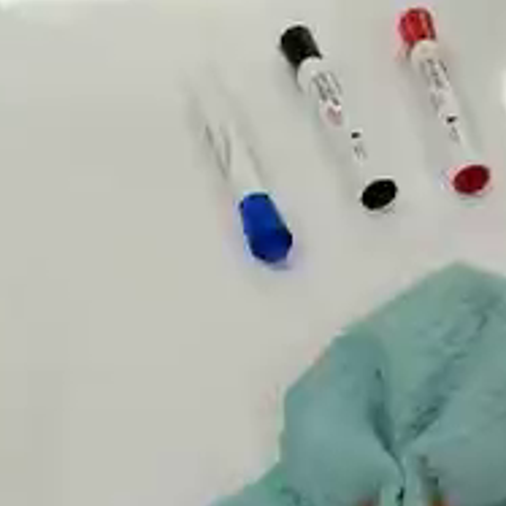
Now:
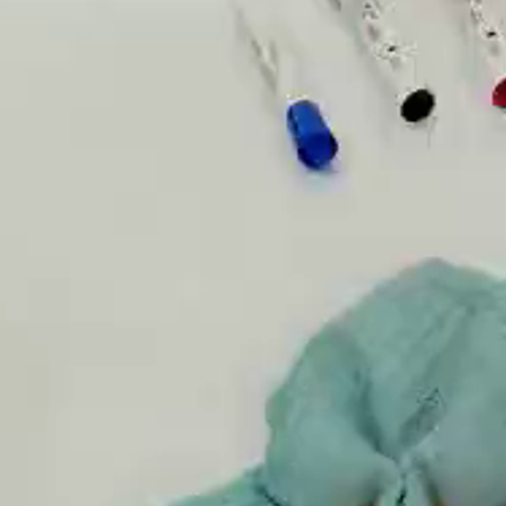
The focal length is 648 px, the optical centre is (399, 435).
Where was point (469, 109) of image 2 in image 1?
[430, 197]
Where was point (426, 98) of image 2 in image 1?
[386, 187]
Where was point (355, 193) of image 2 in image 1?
[313, 284]
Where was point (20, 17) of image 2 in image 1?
out of view
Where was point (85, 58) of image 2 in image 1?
[35, 145]
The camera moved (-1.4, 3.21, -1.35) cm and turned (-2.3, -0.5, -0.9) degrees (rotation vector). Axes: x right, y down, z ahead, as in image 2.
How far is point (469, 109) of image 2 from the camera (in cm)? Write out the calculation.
Match in image 1: (430, 197)
Lens distortion: small
With the camera's turn undone = (430, 197) rotated by (2.3, 0.5, 0.9) degrees = (440, 167)
Parallax in y = 167 - 109 = 58 px
Pixels from centre = 167 - 435 = -268 px
Depth = (focal length * move down - pixels from centre * move ahead) / parallax = (648 * 3.21 - (-268) * (-1.35)) / 58 = (2080.08 - 361.8) / 58 = 1718.28 / 58 = 29.6 cm
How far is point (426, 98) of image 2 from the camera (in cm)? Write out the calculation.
Match in image 1: (386, 187)
Lens distortion: small
With the camera's turn undone = (386, 187) rotated by (2.3, 0.5, 0.9) degrees = (396, 157)
Parallax in y = 157 - 98 = 59 px
Pixels from centre = 157 - 435 = -278 px
Depth = (focal length * move down - pixels from centre * move ahead) / parallax = (648 * 3.21 - (-278) * (-1.35)) / 59 = (2080.08 - 375.3) / 59 = 1704.78 / 59 = 28.9 cm
